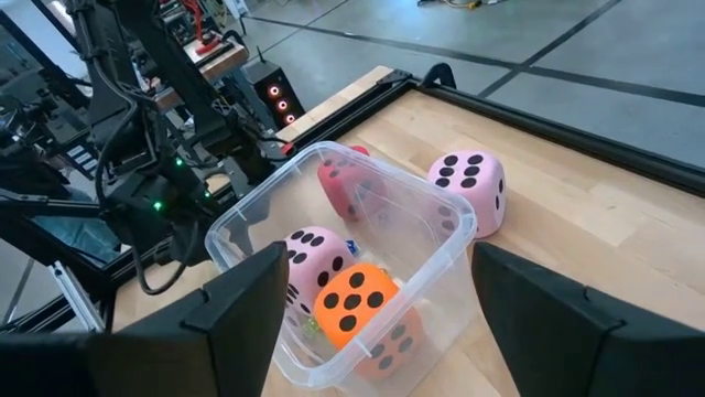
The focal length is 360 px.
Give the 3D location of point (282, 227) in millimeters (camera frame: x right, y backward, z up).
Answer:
(-90, -468, -40)

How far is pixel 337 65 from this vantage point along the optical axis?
12.112 ft

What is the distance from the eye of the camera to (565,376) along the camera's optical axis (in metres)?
0.068

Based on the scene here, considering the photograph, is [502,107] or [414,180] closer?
[414,180]

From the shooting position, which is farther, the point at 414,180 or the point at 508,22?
the point at 508,22

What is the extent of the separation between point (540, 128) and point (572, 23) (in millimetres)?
2591

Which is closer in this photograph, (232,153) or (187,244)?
(187,244)

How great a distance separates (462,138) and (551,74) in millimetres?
1971

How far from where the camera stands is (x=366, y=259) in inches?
19.18

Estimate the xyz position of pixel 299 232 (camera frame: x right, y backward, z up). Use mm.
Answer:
(-65, -445, -43)

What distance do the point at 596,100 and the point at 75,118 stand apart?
2.660m

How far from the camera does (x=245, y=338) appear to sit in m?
0.073

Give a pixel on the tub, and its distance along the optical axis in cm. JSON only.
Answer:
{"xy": [441, 259], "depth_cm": 26.1}

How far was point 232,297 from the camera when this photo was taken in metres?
0.070

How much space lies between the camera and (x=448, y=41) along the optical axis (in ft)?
10.134

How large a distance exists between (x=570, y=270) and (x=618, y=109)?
70.76 inches

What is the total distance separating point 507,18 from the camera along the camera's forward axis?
2955 millimetres

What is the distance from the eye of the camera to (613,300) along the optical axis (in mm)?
70
